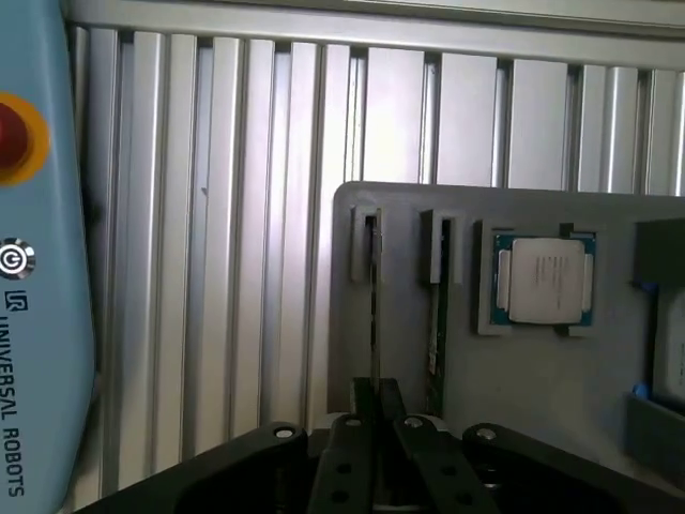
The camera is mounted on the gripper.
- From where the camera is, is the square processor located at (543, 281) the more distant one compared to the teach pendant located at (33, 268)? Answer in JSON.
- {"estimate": true}
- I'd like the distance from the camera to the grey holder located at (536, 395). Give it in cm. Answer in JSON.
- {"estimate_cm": 22.0}
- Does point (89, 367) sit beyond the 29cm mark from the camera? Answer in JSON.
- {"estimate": false}
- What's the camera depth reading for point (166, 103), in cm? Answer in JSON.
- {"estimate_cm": 21.9}
